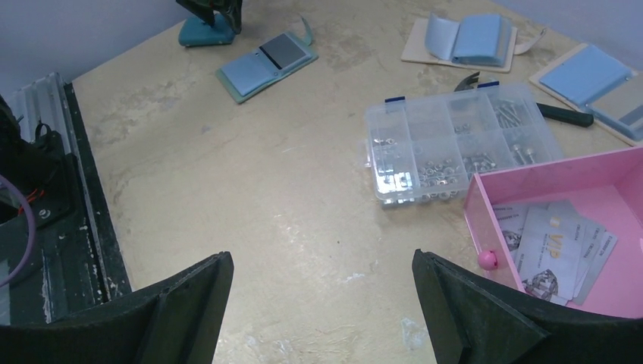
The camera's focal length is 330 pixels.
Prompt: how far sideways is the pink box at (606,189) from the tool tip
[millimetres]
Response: right 311

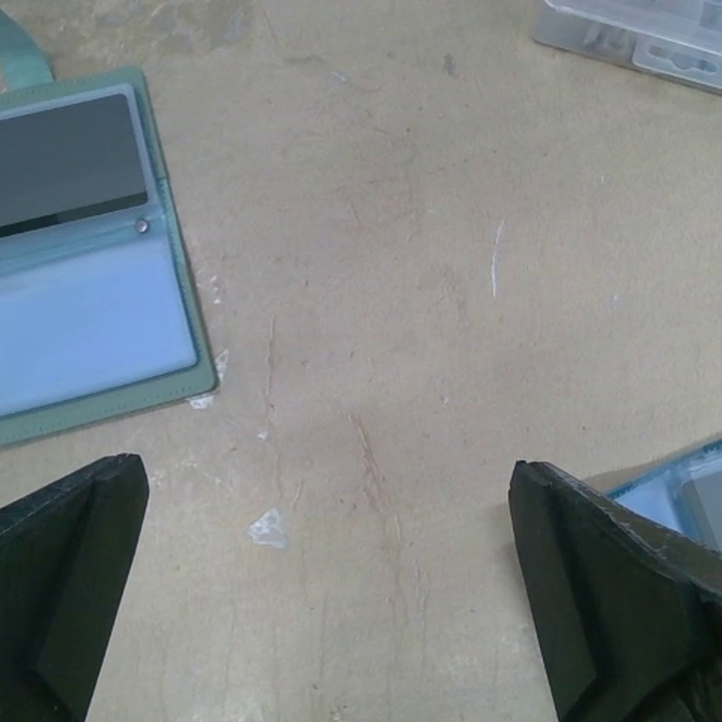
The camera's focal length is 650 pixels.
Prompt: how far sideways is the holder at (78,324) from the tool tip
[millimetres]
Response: left 117

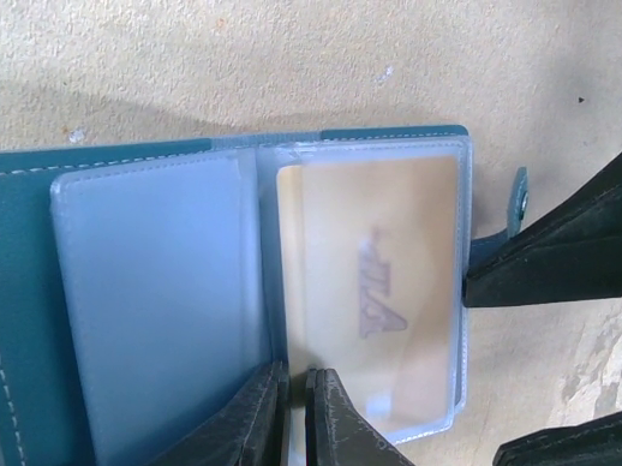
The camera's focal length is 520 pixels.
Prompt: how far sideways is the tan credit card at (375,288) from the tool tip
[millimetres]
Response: right 22

